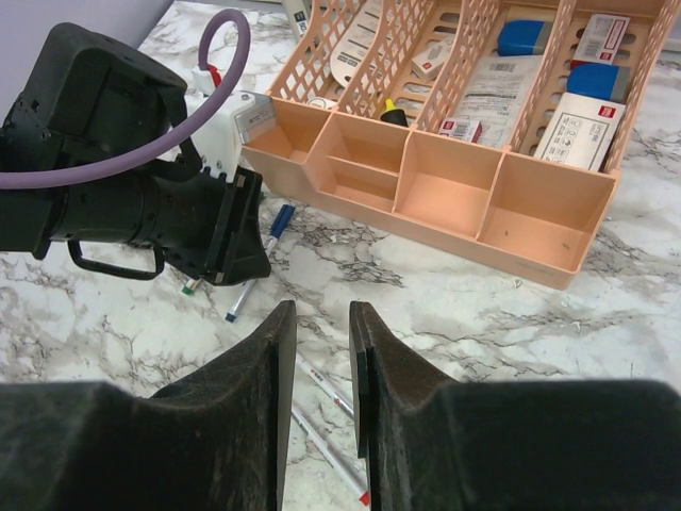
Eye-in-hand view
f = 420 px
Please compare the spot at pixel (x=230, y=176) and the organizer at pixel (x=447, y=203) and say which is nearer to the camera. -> spot at pixel (x=230, y=176)
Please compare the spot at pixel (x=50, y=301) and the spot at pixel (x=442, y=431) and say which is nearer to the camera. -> spot at pixel (x=442, y=431)
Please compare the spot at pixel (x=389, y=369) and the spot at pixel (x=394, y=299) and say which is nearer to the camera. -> spot at pixel (x=389, y=369)
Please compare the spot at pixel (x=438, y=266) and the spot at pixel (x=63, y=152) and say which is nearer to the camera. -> spot at pixel (x=63, y=152)
